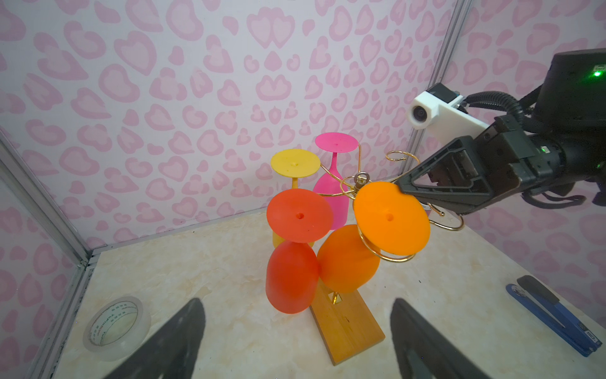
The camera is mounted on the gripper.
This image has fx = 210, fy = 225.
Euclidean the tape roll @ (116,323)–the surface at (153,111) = 46 centimetres
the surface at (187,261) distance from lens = 59 centimetres
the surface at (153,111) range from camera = 52 centimetres
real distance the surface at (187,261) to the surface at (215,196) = 20 centimetres
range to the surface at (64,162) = 50 centimetres
